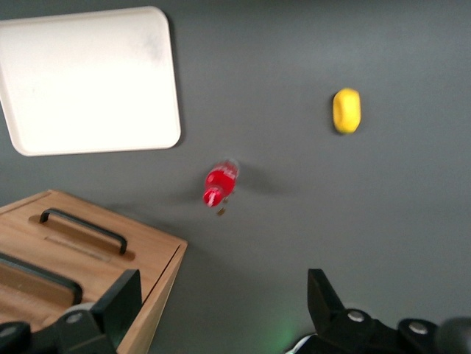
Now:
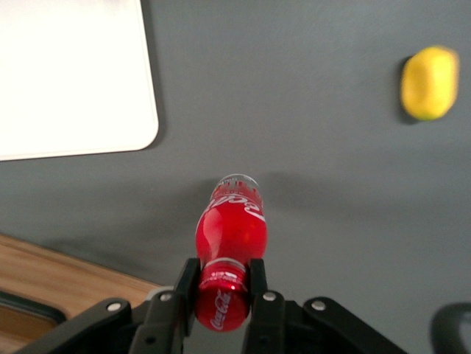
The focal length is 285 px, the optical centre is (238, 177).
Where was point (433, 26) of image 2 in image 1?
[351, 74]
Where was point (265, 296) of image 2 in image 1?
on the gripper
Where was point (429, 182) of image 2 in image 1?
[356, 173]
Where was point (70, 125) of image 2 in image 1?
[127, 132]
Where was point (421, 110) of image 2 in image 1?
[341, 126]
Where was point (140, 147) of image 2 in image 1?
[168, 147]
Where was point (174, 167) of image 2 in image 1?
[189, 159]
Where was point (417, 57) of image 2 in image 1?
[338, 94]
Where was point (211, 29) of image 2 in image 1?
[213, 75]
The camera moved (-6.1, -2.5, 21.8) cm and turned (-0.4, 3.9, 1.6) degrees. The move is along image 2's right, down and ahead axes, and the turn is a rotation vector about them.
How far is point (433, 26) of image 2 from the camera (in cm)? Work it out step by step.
In image 1: (351, 74)
Lens distortion: small
Without the rotation = (351, 74) rotated by (0.4, -3.9, -1.6) degrees = (327, 71)
Shift in x = 327 - 433 = -106 px
Pixels from centre = 327 - 238 = 89 px
Depth = (focal length * move right - pixels from centre * move ahead) / shift = (285 * (-6.1) - 89 * 21.8) / (-106) = (-1738.5 - 1940.2) / (-106) = -3678.7 / (-106) = 34.7 cm
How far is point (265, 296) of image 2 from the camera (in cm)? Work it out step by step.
In image 1: it moves with the camera, so can't triangulate
Depth by eye ≈ 10.9 cm
